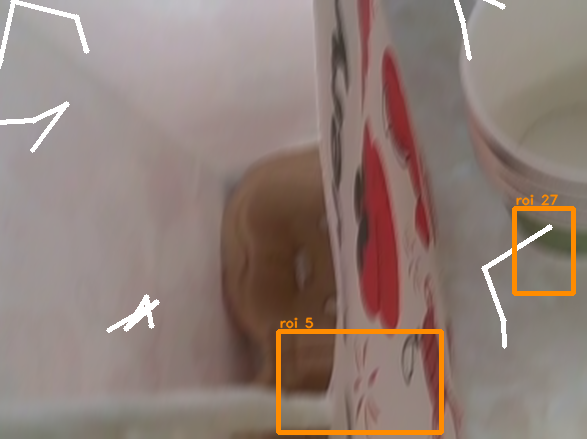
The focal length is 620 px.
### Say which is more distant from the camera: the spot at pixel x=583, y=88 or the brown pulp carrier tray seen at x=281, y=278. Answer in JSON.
{"estimate": "brown pulp carrier tray seen at x=281, y=278"}

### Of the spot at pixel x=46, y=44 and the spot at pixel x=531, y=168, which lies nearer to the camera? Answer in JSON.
{"estimate": "spot at pixel x=531, y=168"}

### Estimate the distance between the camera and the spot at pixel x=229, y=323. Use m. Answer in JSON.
{"estimate_m": 0.324}

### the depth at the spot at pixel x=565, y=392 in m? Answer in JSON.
{"estimate_m": 0.301}

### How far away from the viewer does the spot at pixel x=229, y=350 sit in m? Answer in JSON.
{"estimate_m": 0.322}

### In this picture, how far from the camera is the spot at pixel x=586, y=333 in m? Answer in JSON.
{"estimate_m": 0.305}

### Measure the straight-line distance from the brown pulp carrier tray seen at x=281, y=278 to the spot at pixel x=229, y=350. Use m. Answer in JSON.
{"estimate_m": 0.047}

